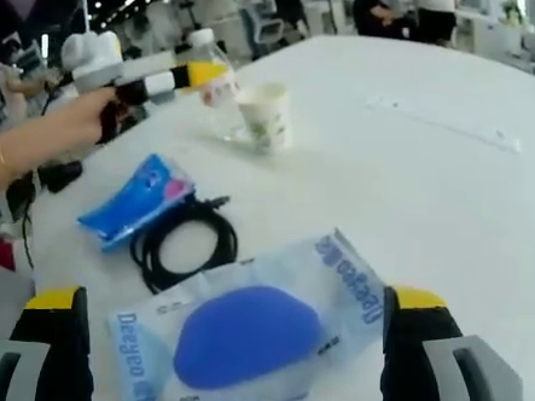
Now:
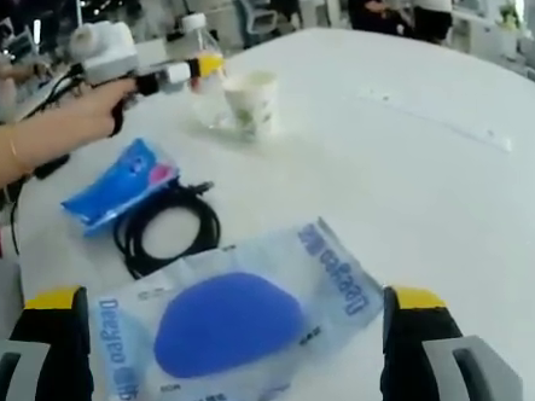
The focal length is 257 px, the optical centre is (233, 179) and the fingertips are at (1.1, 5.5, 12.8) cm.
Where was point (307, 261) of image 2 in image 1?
[324, 272]
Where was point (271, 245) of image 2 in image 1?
[288, 258]
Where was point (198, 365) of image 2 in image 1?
[217, 377]
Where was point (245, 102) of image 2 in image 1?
[259, 115]
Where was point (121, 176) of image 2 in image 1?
[137, 191]
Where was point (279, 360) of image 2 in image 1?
[298, 370]
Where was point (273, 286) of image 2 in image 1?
[291, 298]
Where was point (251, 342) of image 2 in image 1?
[270, 353]
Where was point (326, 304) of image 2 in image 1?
[344, 314]
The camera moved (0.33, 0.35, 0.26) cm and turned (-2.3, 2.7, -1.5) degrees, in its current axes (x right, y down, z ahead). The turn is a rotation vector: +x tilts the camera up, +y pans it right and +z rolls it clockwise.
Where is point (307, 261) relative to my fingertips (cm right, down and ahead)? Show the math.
In image 1: (324, 272)
Lens distortion: too large to triangulate
Estimated depth ≈ 18.5 cm
Right of the camera ≈ 5.7 cm
Down from the camera ≈ 6.4 cm
Offset = (right, down, depth) - fingertips = (5.7, 6.4, 18.5) - (1.1, 5.5, 12.8) = (4.6, 0.9, 5.7) cm
Between the fingers? no
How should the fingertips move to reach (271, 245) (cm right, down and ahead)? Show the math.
In image 1: (288, 258)
Lens distortion: small
With the camera's turn undone = (288, 258) rotated by (2.3, -2.7, 1.5) degrees = (273, 247)
Disparity in x = 273 - 271 = 2 px, too small to triangulate
Estimated depth ≈ 20.7 cm
Right of the camera ≈ 3.1 cm
Down from the camera ≈ 5.6 cm
Offset = (right, down, depth) - fingertips = (3.1, 5.6, 20.7) - (1.1, 5.5, 12.8) = (2.0, 0.1, 7.9) cm
Between the fingers? no
